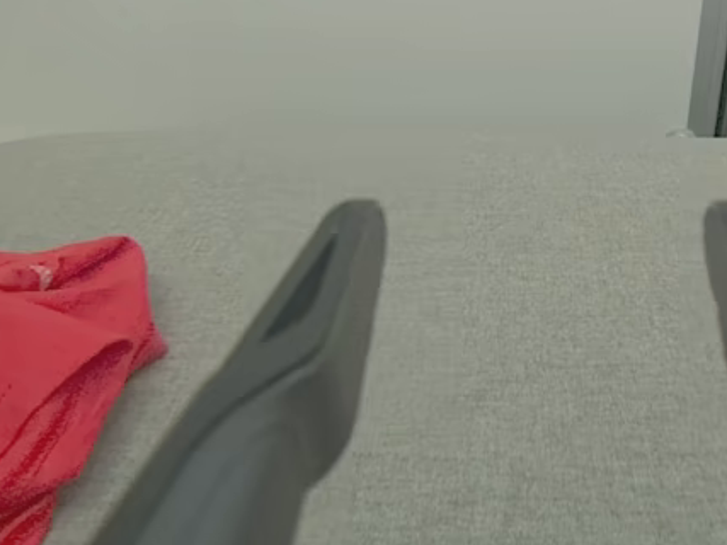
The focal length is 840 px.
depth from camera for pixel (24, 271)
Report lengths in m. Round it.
approximately 0.33 metres
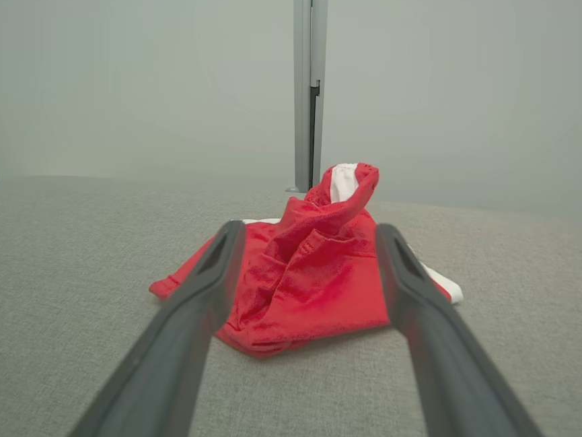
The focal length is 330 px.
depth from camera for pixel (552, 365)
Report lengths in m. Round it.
approximately 0.23 metres
